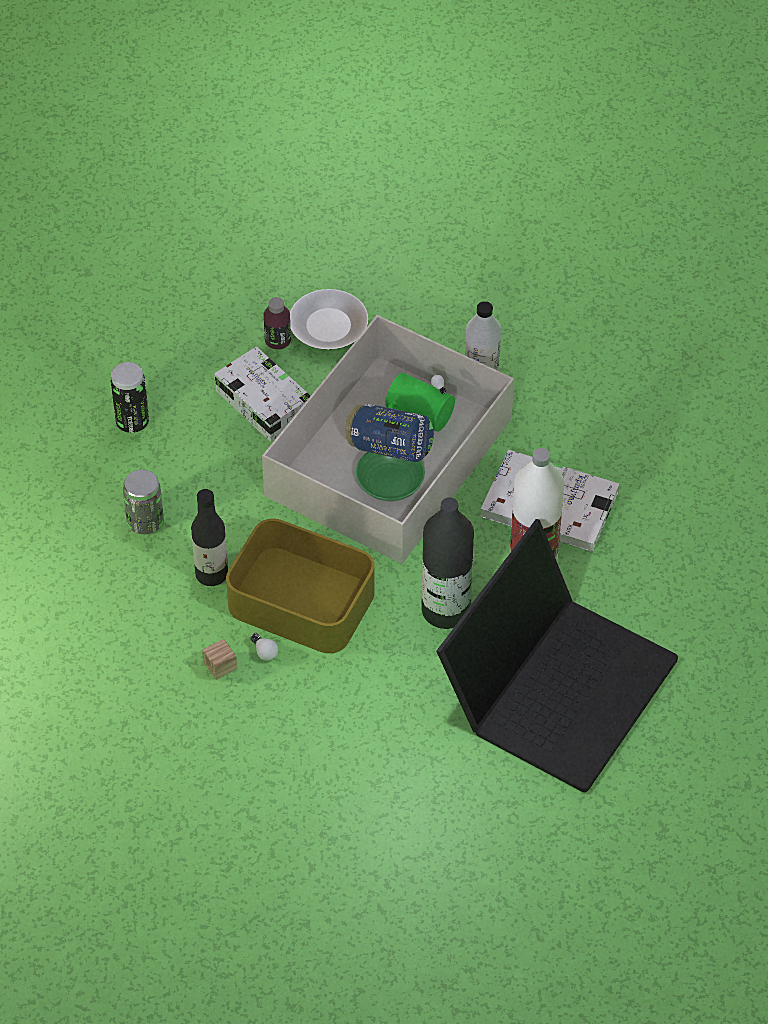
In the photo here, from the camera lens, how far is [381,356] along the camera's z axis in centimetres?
525.0

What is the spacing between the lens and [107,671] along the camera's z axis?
4.821 m

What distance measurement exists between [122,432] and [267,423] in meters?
0.281

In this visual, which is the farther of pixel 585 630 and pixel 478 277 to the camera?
pixel 478 277

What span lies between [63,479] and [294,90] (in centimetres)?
110.8

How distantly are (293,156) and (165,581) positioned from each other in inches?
42.98

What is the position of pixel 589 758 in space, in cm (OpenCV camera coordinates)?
(35.5, 42.5, 470.0)

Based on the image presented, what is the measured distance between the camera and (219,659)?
4784 millimetres

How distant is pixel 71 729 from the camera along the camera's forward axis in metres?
4.748

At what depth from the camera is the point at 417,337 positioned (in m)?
5.141

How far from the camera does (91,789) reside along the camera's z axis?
4.675 meters

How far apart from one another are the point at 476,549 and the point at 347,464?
0.307 metres

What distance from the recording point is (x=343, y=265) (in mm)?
5404

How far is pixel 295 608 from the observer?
4900mm

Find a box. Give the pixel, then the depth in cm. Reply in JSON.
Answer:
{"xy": [260, 392], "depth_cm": 513.9}

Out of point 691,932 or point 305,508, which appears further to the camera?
point 305,508

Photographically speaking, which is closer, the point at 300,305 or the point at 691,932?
the point at 691,932

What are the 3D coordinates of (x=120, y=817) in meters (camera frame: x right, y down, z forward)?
(-0.449, 0.521, 4.642)
